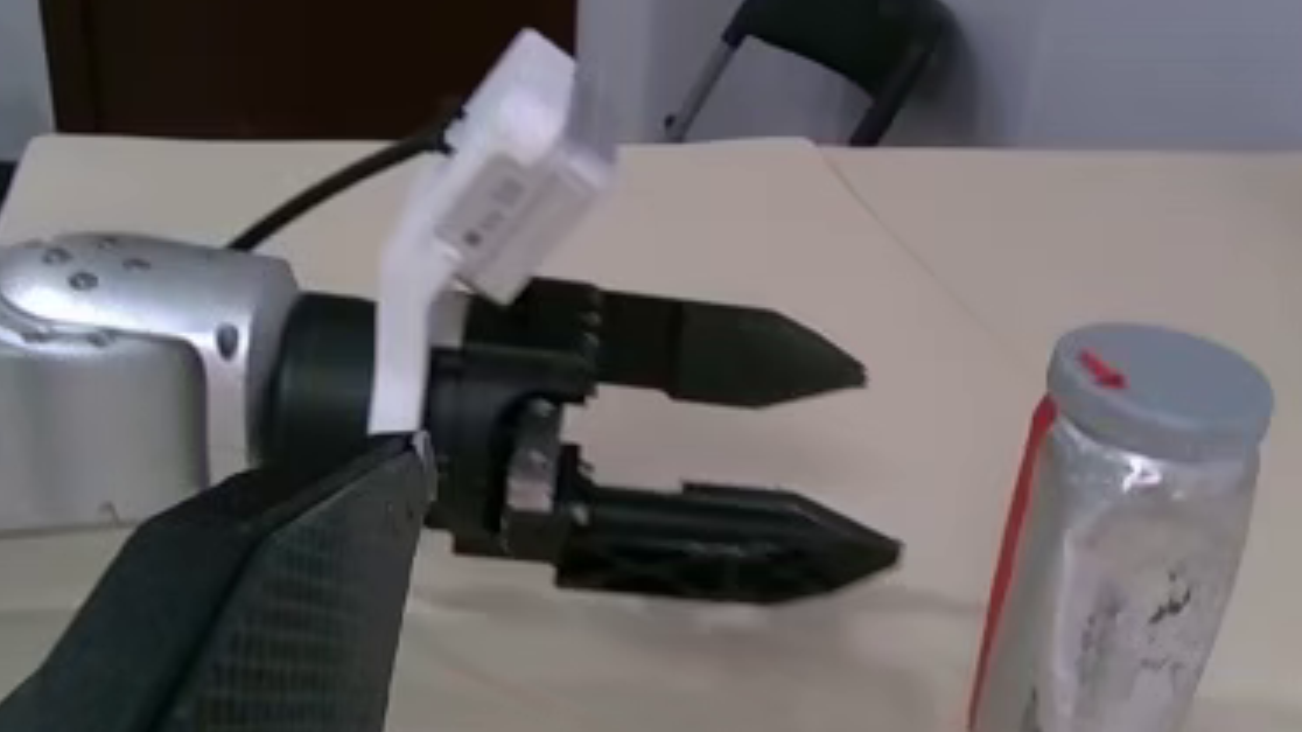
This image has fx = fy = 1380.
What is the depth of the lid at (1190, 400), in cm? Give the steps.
Actual size ≈ 4.8 cm
Endpoints: (1050, 365), (1267, 419)
Size in pixels = sqrt((1267 - 1050)^2 + (419 - 365)^2) = 224 px
Depth = focal length * actual size / size in pixels = 1380 * 4.8 / 224 = 29.6 cm
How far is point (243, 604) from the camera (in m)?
0.07
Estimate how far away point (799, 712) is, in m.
0.35
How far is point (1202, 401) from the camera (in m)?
0.30
